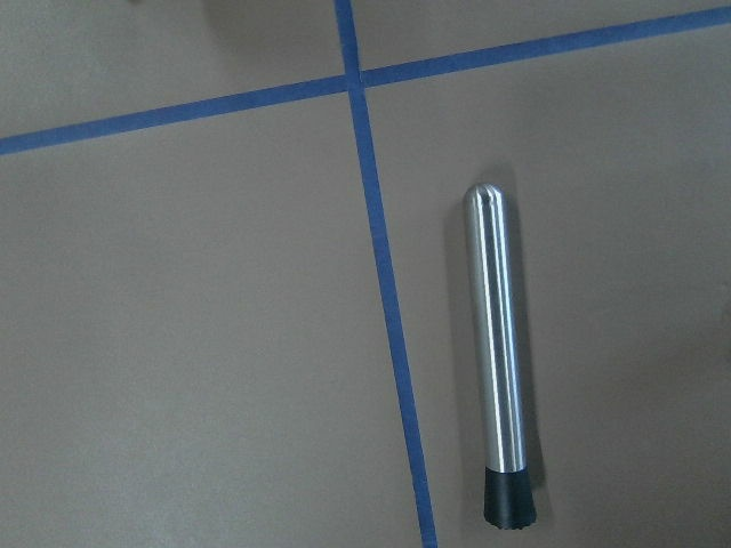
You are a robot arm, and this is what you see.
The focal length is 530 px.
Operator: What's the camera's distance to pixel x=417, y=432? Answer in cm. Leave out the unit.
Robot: 34.3
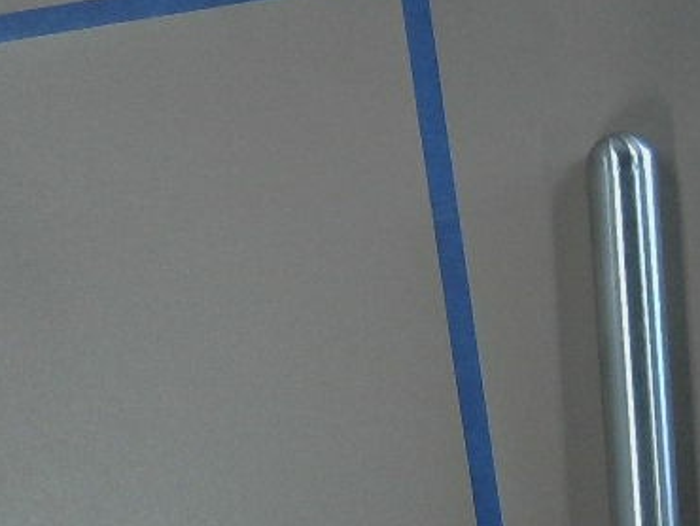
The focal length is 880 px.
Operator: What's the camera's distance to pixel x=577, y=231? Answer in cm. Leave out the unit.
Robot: 32.4
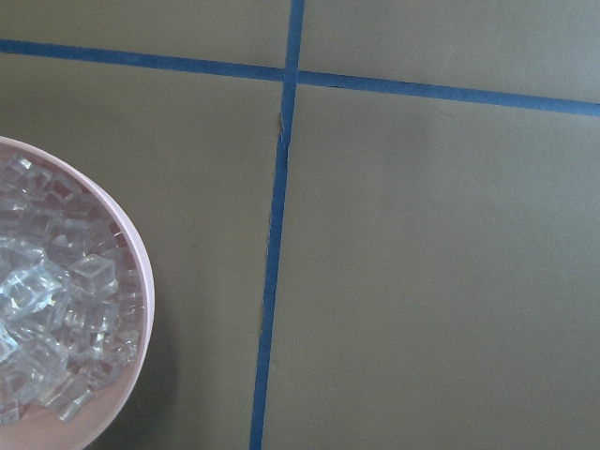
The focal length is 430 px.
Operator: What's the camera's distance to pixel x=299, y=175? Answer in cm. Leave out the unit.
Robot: 34.1
